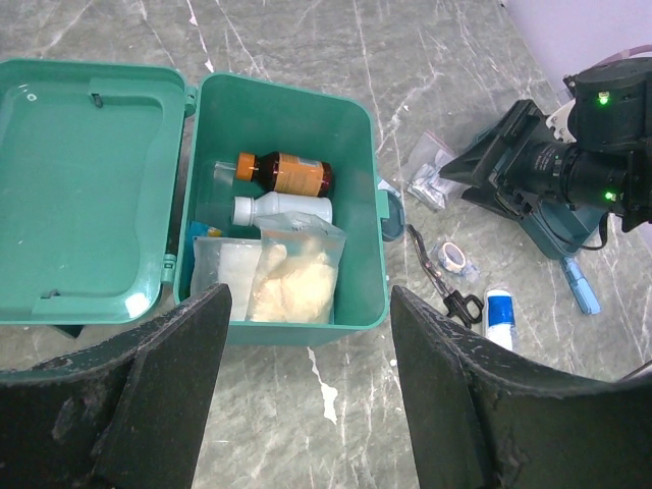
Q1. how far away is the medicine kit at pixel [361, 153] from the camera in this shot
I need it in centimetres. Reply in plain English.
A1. Maybe 38.2 cm.

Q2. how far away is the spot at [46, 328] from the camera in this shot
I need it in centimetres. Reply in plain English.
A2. Maybe 33.5 cm.

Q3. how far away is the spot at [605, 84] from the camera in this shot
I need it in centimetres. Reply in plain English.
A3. Maybe 30.9 cm.

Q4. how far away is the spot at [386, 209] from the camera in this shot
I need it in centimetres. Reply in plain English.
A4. Maybe 34.0 cm.

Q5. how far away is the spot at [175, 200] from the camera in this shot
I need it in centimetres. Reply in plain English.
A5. Maybe 32.5 cm.

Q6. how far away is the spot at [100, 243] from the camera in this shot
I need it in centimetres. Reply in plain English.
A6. Maybe 29.5 cm.

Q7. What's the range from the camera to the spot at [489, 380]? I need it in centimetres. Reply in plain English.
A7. 6.6 cm.

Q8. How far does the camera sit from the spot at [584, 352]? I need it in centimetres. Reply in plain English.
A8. Roughly 51.7 cm.

